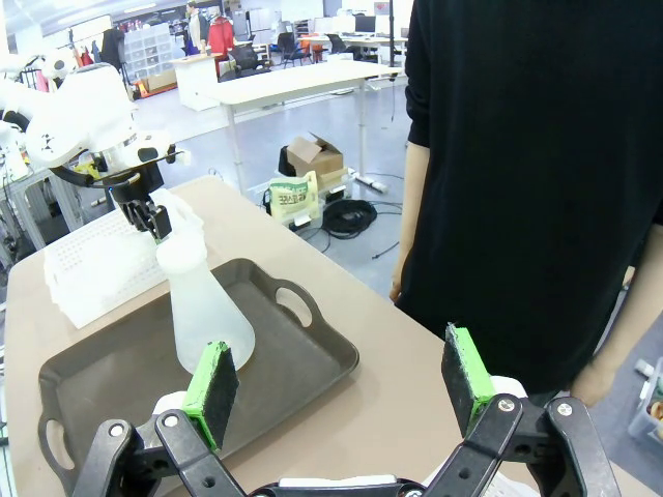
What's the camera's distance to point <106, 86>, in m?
0.412m
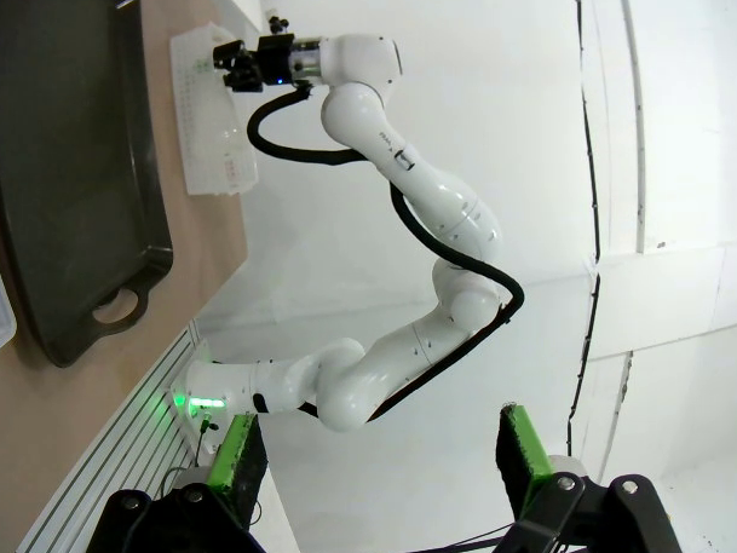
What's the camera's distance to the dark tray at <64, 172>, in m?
0.344m
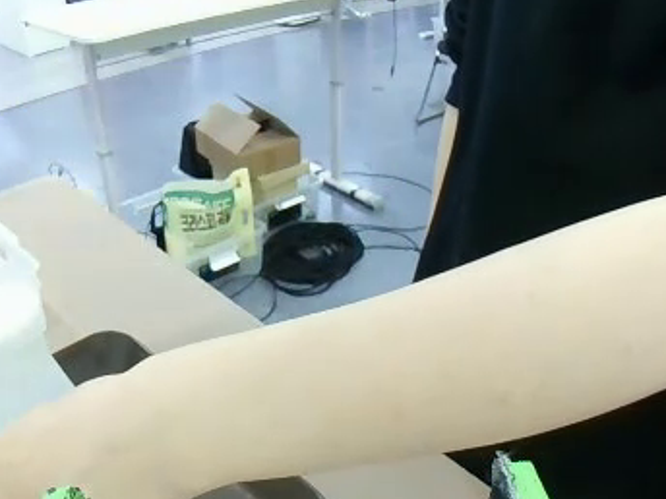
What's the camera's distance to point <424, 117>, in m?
3.405m
